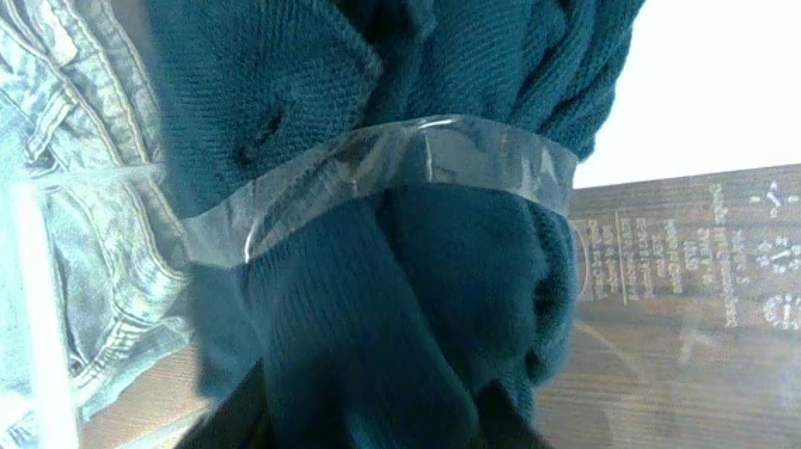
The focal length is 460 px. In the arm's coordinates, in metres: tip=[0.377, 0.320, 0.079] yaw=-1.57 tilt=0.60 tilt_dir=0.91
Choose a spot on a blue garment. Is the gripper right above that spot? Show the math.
Blue garment: pixel (325, 39)
Spot straight below the gripper: (452, 279)
Gap right in the picture: about -0.014 m
Gap up in the picture: about 0.070 m
Picture right, in the arm's axes = (cos(yaw), sin(yaw)) = (cos(-1.57), sin(-1.57)) = (0.001, -1.000)
Picture up, in the arm's axes = (-sin(yaw), cos(yaw)) = (1.000, 0.001)
Move = gap right * picture right + gap up * picture up = -0.014 * (0.001, -1.000) + 0.070 * (1.000, 0.001) = (0.070, 0.014) m
New position = tip + move = (0.377, 0.320) + (0.070, 0.014) = (0.447, 0.334) m
Length of the move = sqrt(0.070^2 + 0.014^2) = 0.071 m
Lined up (within 0.02 m)? 0.071 >= 0.02, so no
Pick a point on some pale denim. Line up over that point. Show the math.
Pale denim: pixel (31, 104)
Spot straight below the gripper: (452, 279)
Gap right in the picture: about -0.223 m
Gap up in the picture: about 0.072 m
Picture right, in the arm's axes = (cos(yaw), sin(yaw)) = (cos(-1.57), sin(-1.57)) = (0.001, -1.000)
Picture up, in the arm's axes = (-sin(yaw), cos(yaw)) = (1.000, 0.001)
Move = gap right * picture right + gap up * picture up = -0.223 * (0.001, -1.000) + 0.072 * (1.000, 0.001) = (0.072, 0.223) m
New position = tip + move = (0.377, 0.320) + (0.072, 0.223) = (0.449, 0.543) m
Length of the move = sqrt(0.072^2 + 0.223^2) = 0.234 m
Lined up already (within 0.02 m)? 0.234 >= 0.02, so no
